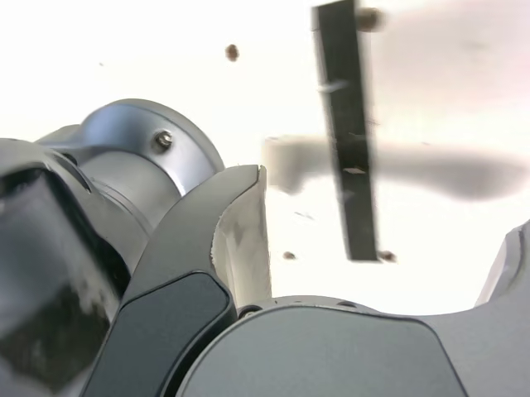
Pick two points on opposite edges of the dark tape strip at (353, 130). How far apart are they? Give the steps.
Actual size ≈ 1.9 cm
Endpoints: (329, 133), (366, 129)
Size in pixels = sqrt((366 - 329)^2 + (133 - 129)^2) = 37 px
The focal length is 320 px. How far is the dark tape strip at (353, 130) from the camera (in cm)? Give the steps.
Depth = focal length * actual size / size in pixels = 320 * 1.9 / 37 = 16.4 cm
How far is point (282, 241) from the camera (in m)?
0.22
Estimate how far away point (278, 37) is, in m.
0.15
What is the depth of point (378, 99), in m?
0.15
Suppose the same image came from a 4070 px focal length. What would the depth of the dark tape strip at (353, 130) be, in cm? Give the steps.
Depth = focal length * actual size / size in pixels = 4070 * 1.9 / 37 = 209.0 cm
